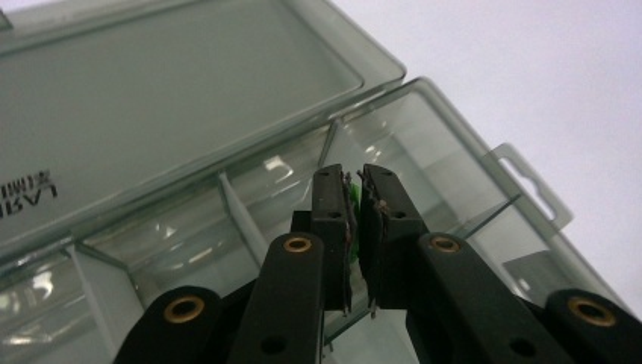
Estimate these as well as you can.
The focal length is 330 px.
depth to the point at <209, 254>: 13.9 cm.
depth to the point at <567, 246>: 12.6 cm.
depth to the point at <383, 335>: 13.7 cm.
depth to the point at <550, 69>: 22.2 cm.
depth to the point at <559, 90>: 21.5 cm.
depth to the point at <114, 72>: 16.4 cm.
